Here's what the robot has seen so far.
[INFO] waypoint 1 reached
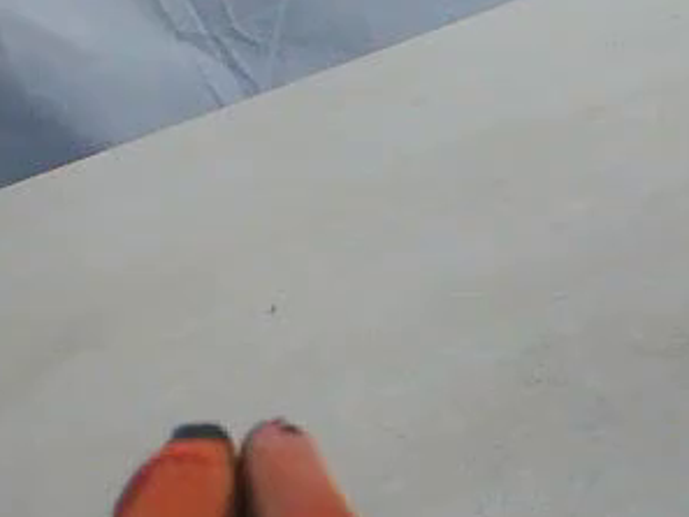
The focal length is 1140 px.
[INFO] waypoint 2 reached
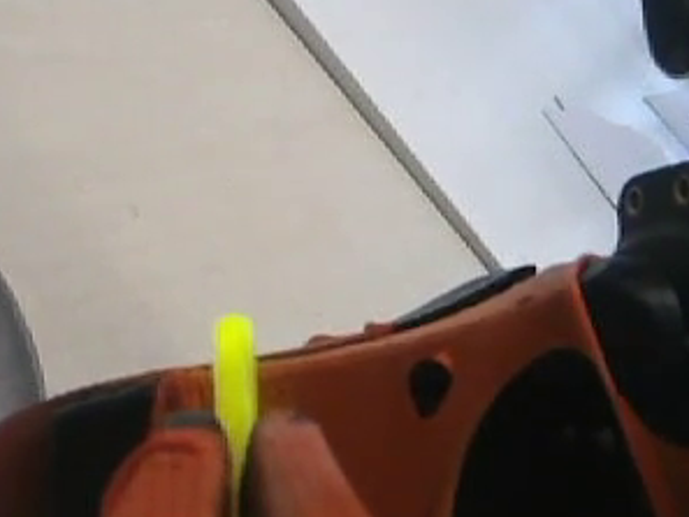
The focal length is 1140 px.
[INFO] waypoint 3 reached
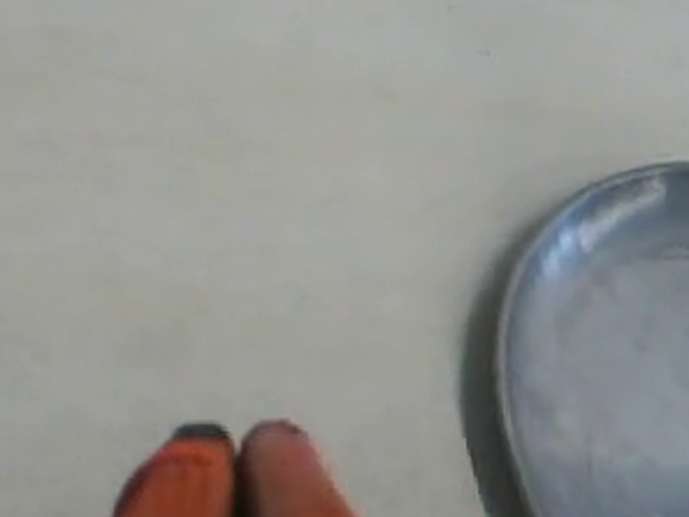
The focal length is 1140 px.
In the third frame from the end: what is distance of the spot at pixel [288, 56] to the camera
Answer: around 82.5 cm
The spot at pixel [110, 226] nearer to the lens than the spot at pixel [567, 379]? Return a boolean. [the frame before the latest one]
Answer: false
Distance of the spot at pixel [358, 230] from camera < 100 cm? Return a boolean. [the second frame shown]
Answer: true
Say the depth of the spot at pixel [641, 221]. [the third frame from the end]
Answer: around 47.6 cm
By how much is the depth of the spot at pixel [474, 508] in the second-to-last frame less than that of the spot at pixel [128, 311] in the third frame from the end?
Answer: 35.2 cm
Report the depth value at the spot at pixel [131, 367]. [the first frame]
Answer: around 47.9 cm
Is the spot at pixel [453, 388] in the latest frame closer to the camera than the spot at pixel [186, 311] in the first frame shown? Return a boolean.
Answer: true
